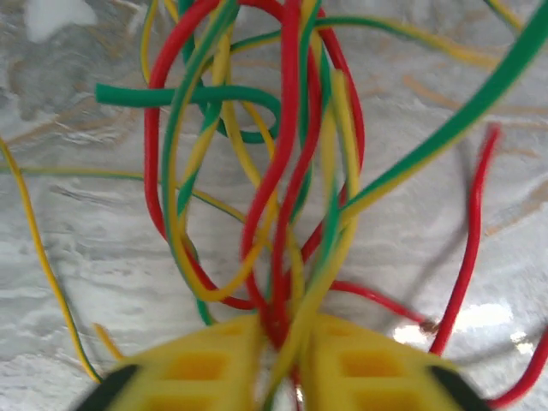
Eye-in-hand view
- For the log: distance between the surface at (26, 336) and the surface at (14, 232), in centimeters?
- Roughly 3.4 cm
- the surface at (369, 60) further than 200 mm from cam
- No
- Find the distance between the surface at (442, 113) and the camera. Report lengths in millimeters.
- Roughly 94 mm
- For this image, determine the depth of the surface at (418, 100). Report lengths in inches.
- Roughly 3.7 in
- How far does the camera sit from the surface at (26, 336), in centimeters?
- Roughly 10.7 cm
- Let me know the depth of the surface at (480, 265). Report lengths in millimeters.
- Roughly 96 mm
